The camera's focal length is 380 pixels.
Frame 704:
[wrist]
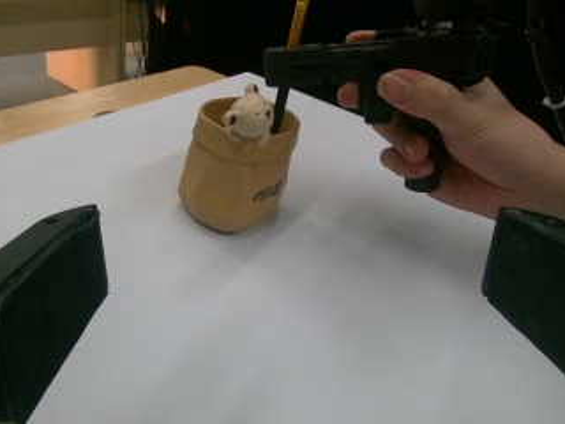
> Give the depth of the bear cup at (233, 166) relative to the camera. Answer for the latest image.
251 millimetres
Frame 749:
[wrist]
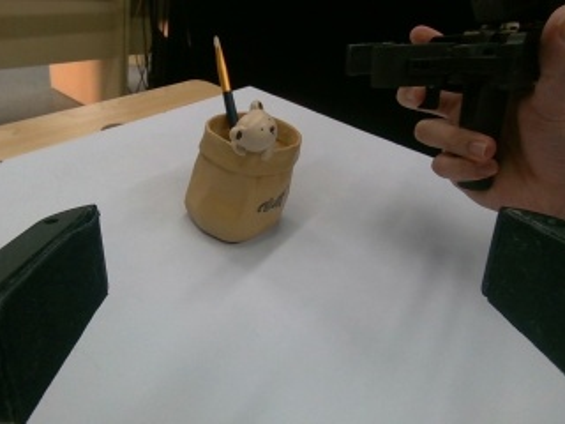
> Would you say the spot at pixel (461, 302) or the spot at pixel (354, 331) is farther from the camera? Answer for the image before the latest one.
The spot at pixel (461, 302)
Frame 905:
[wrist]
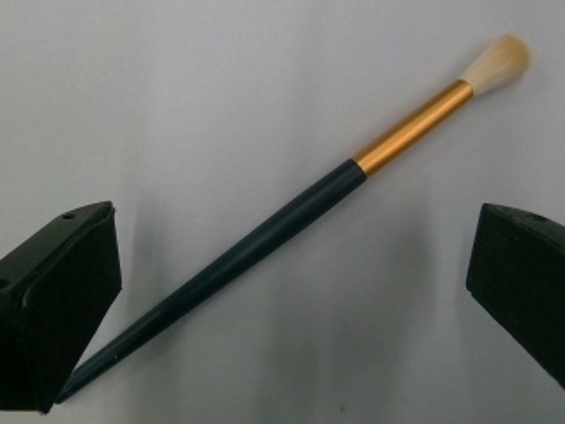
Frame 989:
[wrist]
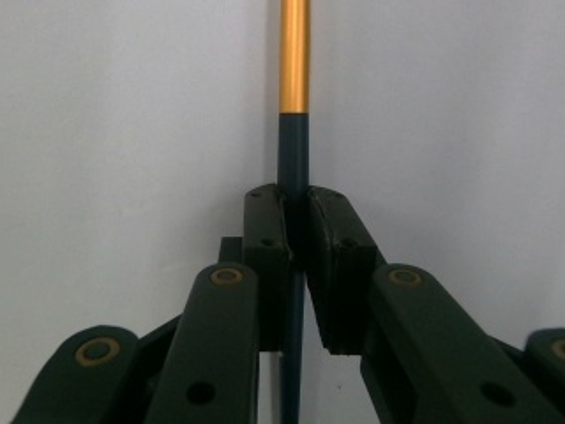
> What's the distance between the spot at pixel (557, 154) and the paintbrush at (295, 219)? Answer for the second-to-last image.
75 millimetres
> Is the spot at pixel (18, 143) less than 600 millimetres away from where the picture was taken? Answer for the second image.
Yes
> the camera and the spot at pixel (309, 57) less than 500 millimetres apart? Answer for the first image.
Yes
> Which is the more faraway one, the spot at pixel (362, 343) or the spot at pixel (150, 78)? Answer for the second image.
The spot at pixel (150, 78)
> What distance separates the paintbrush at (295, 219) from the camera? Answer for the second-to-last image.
103 millimetres
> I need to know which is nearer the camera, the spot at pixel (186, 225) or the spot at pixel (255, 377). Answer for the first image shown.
The spot at pixel (255, 377)
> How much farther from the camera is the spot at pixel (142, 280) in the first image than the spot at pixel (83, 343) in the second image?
33 millimetres
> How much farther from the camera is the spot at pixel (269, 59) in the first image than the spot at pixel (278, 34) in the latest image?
151 millimetres
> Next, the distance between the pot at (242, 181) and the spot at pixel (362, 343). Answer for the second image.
131 millimetres
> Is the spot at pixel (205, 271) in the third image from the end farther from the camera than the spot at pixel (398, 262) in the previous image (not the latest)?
Yes
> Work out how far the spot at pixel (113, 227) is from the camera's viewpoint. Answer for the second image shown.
275 millimetres
